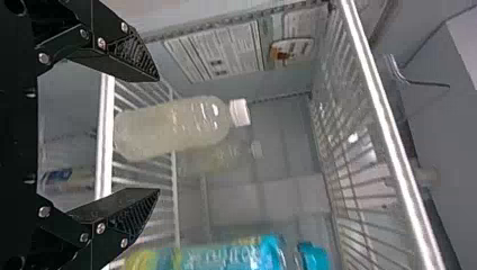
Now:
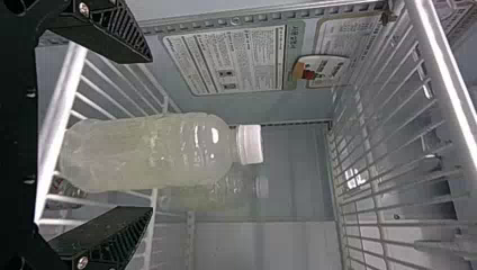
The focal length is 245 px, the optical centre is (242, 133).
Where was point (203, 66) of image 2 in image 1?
[197, 60]
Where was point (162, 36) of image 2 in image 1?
[163, 41]
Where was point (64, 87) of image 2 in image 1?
[106, 90]
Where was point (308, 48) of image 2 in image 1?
[278, 35]
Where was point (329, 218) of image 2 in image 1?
[317, 172]
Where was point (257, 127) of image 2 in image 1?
[243, 100]
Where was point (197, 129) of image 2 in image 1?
[203, 107]
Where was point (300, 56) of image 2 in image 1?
[273, 42]
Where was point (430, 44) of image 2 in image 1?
[350, 30]
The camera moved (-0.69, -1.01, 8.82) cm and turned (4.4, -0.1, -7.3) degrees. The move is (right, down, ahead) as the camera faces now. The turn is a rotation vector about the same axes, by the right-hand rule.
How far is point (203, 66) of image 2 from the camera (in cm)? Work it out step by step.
In image 1: (197, 60)
Lens distortion: small
Without the rotation = (197, 60) rotated by (-4.4, 0.1, 7.3) degrees = (207, 75)
Parallax in y = 75 - 66 = 9 px, too small to triangulate
Depth by eye ≈ 32.6 cm
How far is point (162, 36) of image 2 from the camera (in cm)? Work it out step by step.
In image 1: (163, 41)
Lens distortion: small
Without the rotation = (163, 41) rotated by (-4.4, 0.1, 7.3) degrees = (176, 53)
Parallax in y = 53 - 36 = 17 px
Pixels from centre = 53 - 133 = -80 px
Depth = (focal length * move down - pixels from centre * move ahead) / parallax = (245 * (-1.01) - (-80) * 8.82) / 17 = (-247.45 - (-705.6)) / 17 = 458.15 / 17 = 26.9 cm
